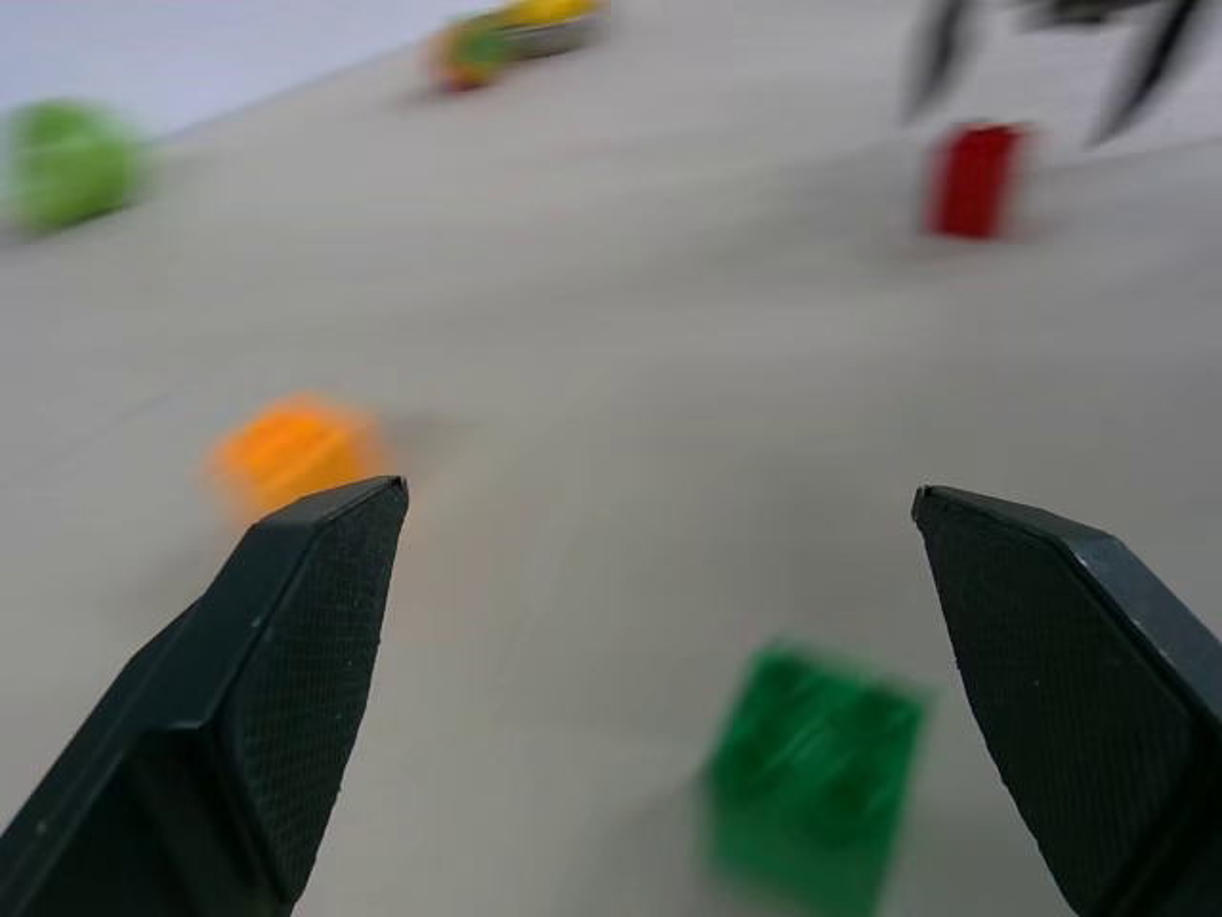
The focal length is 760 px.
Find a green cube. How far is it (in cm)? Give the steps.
Position in the image: (816, 749)
Endpoints: (716, 748), (899, 814)
Span in pixels = sqrt((899 - 716)^2 + (814 - 748)^2) = 195 px
Real span ≈ 2.9 cm
Distance = focal length * real span / span in pixels = 760 * 2.9 / 195 = 11.3 cm
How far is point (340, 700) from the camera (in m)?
0.077
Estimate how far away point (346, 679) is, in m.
0.079
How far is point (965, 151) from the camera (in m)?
0.289
